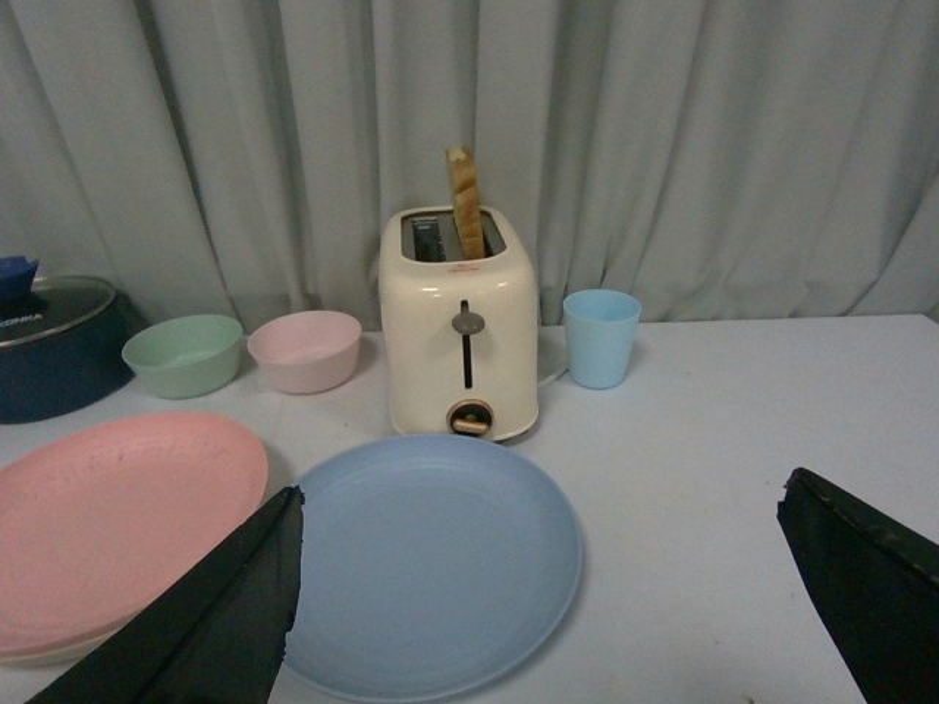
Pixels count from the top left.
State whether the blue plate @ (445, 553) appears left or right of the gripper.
Left.
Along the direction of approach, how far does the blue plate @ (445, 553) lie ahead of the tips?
21.2cm.
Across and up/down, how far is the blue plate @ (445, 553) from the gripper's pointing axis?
2.6cm to the left; 25.5cm down.
